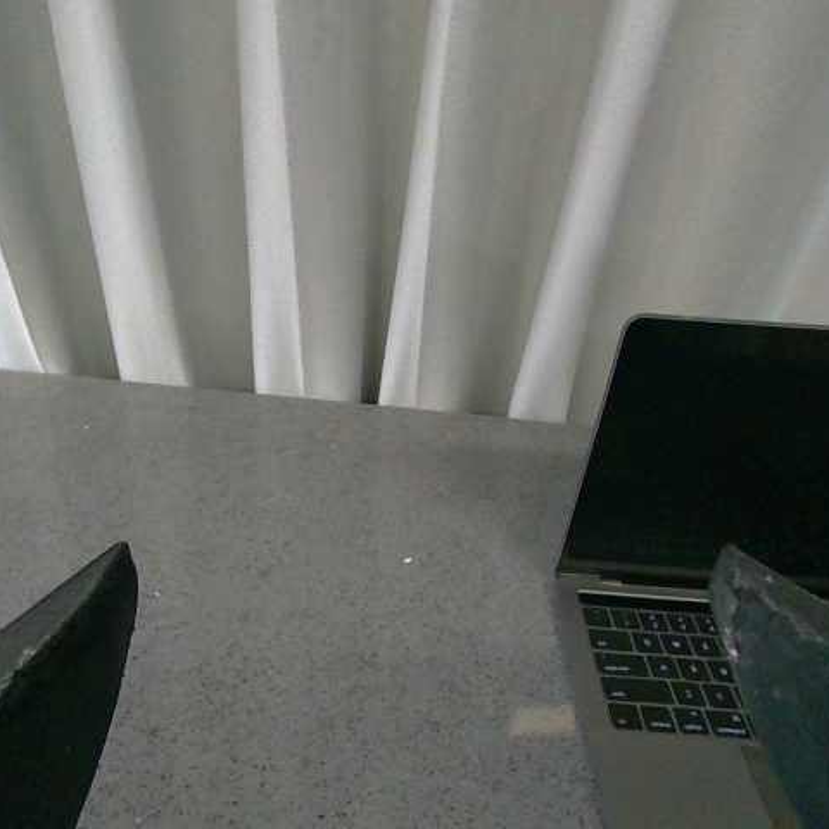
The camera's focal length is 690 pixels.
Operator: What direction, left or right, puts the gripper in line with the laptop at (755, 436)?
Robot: right
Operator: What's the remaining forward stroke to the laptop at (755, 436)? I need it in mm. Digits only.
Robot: 275
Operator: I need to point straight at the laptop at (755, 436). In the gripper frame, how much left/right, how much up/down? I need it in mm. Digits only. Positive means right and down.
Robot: [234, 142]
